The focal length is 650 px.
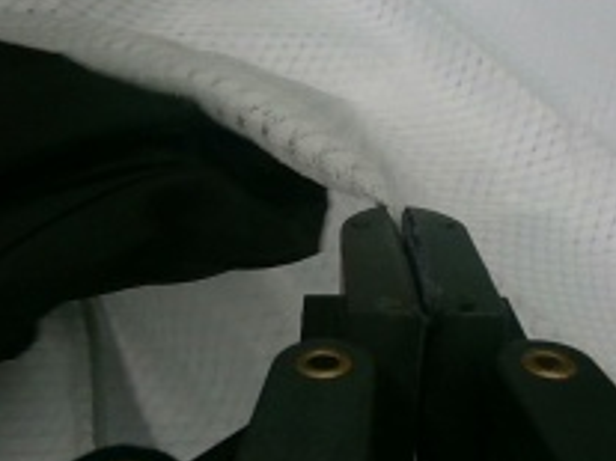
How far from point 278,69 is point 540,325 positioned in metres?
0.151

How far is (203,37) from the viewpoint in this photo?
284mm

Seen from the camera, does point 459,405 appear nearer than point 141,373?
Yes

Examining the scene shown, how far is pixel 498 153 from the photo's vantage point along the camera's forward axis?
0.266 meters

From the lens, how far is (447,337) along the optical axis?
7.8cm

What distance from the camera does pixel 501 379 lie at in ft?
0.231

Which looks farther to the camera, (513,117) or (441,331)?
(513,117)

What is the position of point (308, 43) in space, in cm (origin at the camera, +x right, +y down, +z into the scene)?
(0.0, -8.4, 28.9)

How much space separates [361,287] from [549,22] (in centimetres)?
26.7

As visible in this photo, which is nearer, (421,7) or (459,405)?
(459,405)

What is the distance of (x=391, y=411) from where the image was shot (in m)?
0.080

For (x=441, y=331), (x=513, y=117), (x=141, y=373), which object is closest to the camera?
(x=441, y=331)

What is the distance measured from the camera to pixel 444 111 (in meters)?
0.274

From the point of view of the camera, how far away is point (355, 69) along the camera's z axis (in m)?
0.284

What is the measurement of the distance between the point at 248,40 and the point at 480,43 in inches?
4.17

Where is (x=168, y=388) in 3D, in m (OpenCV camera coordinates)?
(-0.045, 0.052, 0.215)

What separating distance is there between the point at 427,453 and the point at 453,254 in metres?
0.027

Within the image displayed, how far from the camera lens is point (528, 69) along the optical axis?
0.944 feet

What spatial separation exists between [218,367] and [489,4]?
0.214 metres

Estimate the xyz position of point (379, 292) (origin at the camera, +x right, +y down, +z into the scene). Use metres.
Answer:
(0.009, 0.008, 0.083)

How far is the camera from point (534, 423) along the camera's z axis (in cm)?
6.2

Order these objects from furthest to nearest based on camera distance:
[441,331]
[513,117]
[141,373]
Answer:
[513,117] → [141,373] → [441,331]

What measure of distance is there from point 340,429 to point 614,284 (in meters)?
0.214
